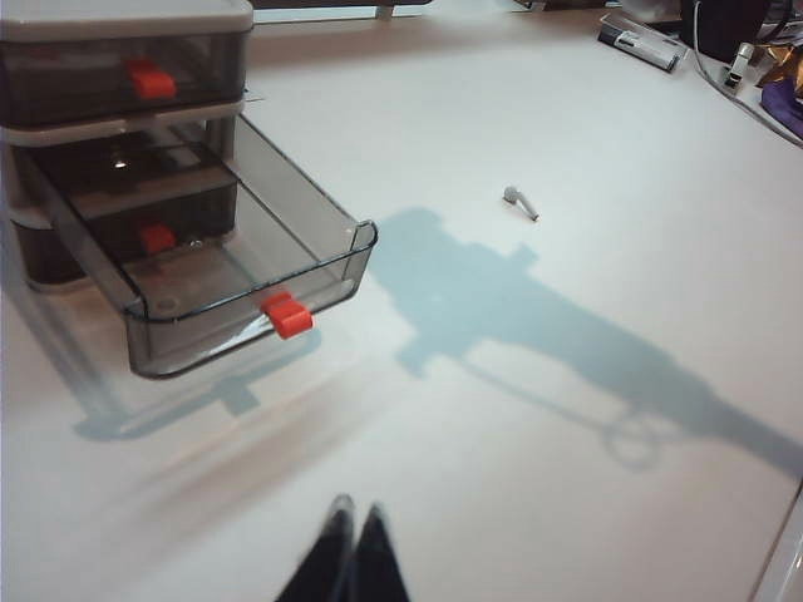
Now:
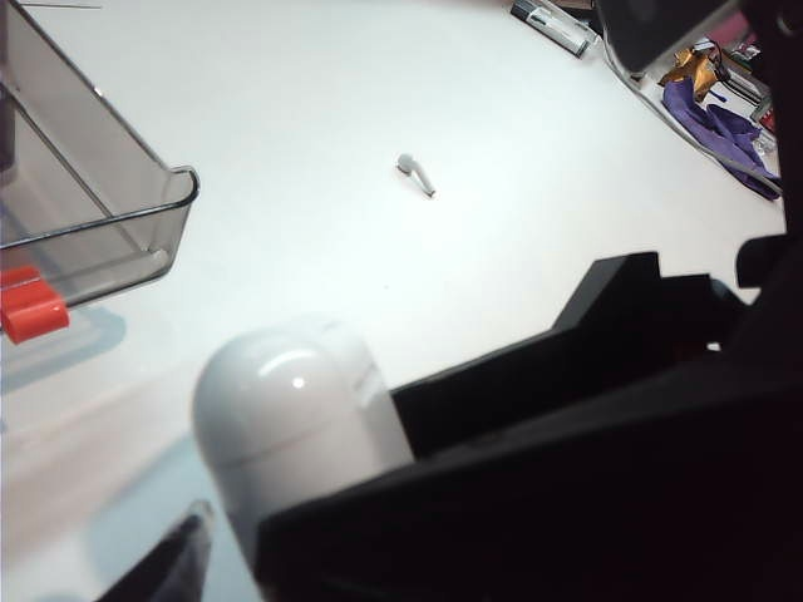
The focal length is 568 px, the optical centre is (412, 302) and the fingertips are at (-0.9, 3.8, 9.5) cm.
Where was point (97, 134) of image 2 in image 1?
[304, 202]
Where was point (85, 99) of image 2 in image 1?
[294, 177]
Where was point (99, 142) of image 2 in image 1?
[306, 208]
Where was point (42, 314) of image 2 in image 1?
[299, 319]
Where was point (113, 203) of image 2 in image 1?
[319, 251]
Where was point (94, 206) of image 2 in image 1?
[306, 254]
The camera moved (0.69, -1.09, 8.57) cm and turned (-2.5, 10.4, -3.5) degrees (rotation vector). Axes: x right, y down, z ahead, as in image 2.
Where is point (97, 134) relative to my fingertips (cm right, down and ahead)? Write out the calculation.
In image 1: (304, 202)
Lens distortion: small
Without the rotation = (304, 202) rotated by (2.5, -10.4, 3.5) degrees = (198, 160)
Shift in x = 198 - 97 = 101 px
Pixels from centre = 198 - 412 = -214 px
Depth = (focal length * move right - pixels from centre * move ahead) / shift = (568 * 0.69 - (-214) * 8.57) / 101 = (391.92 - (-1833.98)) / 101 = 2225.9 / 101 = 22.0 cm
Right of the camera = (x - centre x) * depth / focal length = (97 - 412) * 22.0 / 568 = -12.2 cm
Down from the camera = (y - centre y) * depth / focal length = (134 - 302) * 22.0 / 568 = -6.5 cm
From the fingertips = (right, down, depth) - fingertips = (-12.2, -6.5, 22.0) - (-0.9, 3.8, 9.5) = (-11.3, -10.3, 12.5) cm
Would the fingertips close on that exact spot? no
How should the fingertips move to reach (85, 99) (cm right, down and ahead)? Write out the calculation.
In image 1: (294, 177)
Lens distortion: small
Without the rotation = (294, 177) rotated by (2.5, -10.4, 3.5) degrees = (188, 132)
Shift in x = 188 - 85 = 103 px
Pixels from centre = 188 - 412 = -224 px
Depth = (focal length * move right - pixels from centre * move ahead) / shift = (568 * 0.69 - (-224) * 8.57) / 103 = (391.92 - (-1919.68)) / 103 = 2311.6 / 103 = 22.4 cm
Right of the camera = (x - centre x) * depth / focal length = (85 - 412) * 22.4 / 568 = -12.9 cm
Down from the camera = (y - centre y) * depth / focal length = (99 - 302) * 22.4 / 568 = -8.0 cm
From the fingertips = (right, down, depth) - fingertips = (-12.9, -8.0, 22.4) - (-0.9, 3.8, 9.5) = (-12.0, -11.8, 12.9) cm
Would the fingertips close on that exact spot? no
